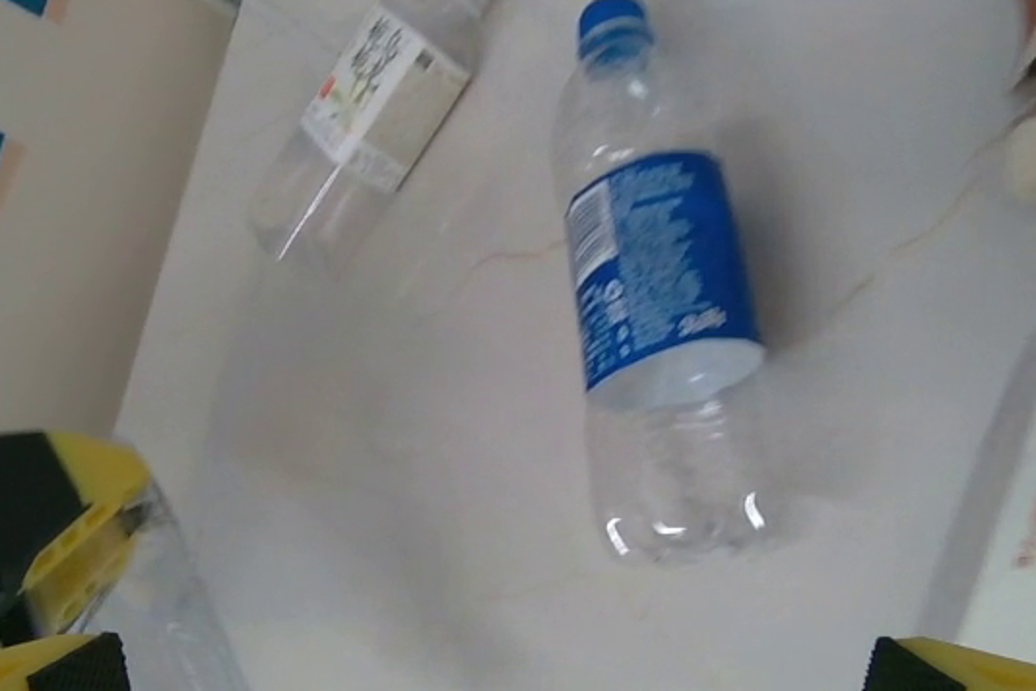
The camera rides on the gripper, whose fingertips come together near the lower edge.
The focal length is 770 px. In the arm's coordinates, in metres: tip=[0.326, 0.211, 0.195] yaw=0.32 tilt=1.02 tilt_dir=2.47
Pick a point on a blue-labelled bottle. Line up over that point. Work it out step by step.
Blue-labelled bottle: pixel (654, 286)
Spot straight below the gripper: (905, 669)
Error right in the image ≈ -0.044 m
Error up in the image ≈ 0.119 m
Image right, in the arm's axes = (cos(yaw), sin(yaw)) = (cos(0.32), sin(0.32)) = (0.949, 0.315)
Image up, in the arm's axes = (-sin(yaw), cos(yaw)) = (-0.315, 0.949)
Move = error right × image right + error up × image up = -0.044 × (0.949, 0.315) + 0.119 × (-0.315, 0.949) = (-0.079, 0.099) m
Goal = tip + move = (0.326, 0.211) + (-0.079, 0.099) = (0.247, 0.310) m
Length of the move = √((-0.079)² + 0.099²) = 0.127 m
Lined up already (within 0.02 m)? 0.127 ≥ 0.02, so no
